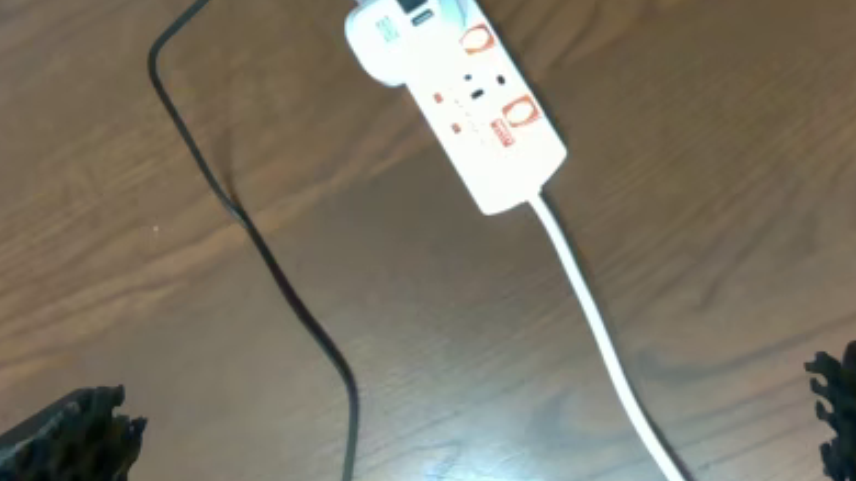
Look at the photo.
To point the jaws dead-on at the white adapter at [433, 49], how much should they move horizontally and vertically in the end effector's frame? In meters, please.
The alignment correction needed for the white adapter at [433, 49] in the end effector's frame is 0.011 meters to the left and 0.043 meters down.
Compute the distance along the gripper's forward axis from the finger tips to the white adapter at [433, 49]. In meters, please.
Along where the gripper points, the separation between its tips and the white adapter at [433, 49] is 0.343 meters.
